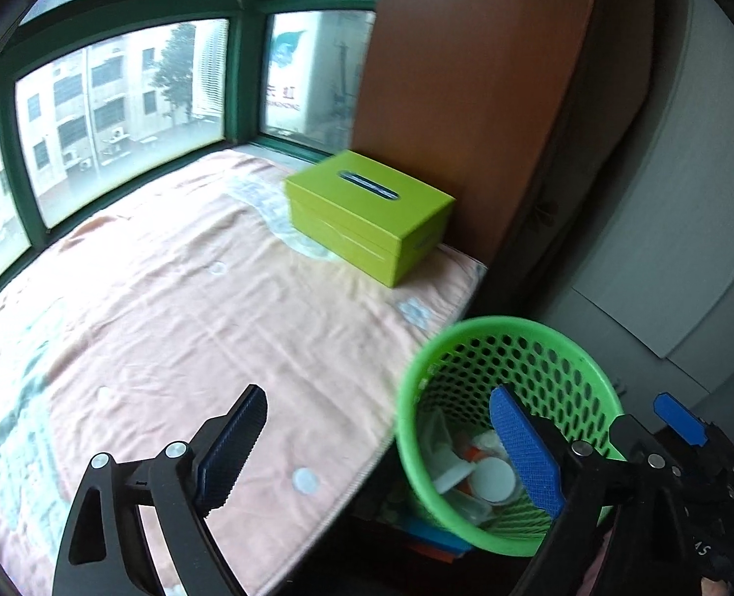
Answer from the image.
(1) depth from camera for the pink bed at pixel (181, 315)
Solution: 32.6cm
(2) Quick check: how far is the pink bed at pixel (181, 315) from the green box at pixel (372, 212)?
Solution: 27.3cm
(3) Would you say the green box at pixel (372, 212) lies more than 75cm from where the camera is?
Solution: No
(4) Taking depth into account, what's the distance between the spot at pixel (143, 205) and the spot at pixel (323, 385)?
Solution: 54.4cm
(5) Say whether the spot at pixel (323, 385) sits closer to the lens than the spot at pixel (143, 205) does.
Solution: Yes
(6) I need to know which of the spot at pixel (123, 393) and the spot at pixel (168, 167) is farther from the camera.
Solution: The spot at pixel (168, 167)
